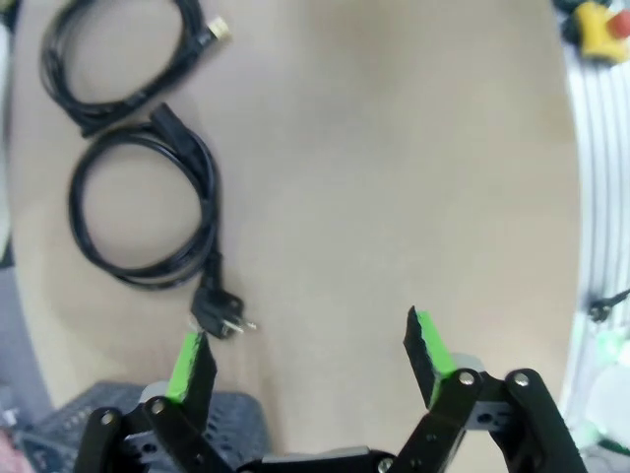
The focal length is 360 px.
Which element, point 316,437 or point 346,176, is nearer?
point 346,176

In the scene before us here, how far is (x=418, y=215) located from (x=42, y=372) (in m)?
0.466

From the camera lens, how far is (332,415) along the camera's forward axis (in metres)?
0.305

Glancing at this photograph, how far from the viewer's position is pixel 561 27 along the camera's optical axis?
34.8 centimetres

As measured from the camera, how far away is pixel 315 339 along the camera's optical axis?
29.4cm

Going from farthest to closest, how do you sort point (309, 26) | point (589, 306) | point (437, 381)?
1. point (589, 306)
2. point (309, 26)
3. point (437, 381)

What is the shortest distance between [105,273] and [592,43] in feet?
2.115

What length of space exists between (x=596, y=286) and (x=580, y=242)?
23.5 cm

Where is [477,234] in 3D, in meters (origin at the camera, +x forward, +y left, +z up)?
(0.271, -0.132, 0.006)

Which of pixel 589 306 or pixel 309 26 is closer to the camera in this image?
pixel 309 26

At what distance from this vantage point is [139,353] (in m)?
0.312

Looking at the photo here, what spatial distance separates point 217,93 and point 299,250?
147 millimetres

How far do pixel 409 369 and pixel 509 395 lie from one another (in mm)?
219

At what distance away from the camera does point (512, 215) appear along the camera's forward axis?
26.7cm

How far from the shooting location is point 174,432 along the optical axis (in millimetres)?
80

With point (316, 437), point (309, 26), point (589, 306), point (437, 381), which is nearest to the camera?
point (437, 381)

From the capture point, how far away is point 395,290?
0.283 metres

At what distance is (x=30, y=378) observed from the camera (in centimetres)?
33.7

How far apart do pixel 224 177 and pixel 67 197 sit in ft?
0.569

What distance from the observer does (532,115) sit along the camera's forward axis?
0.831ft

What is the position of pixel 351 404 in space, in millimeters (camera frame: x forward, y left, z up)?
(302, -33, -149)

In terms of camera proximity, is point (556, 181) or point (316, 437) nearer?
point (556, 181)

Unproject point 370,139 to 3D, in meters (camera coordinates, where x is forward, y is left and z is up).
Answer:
(0.267, -0.042, 0.079)
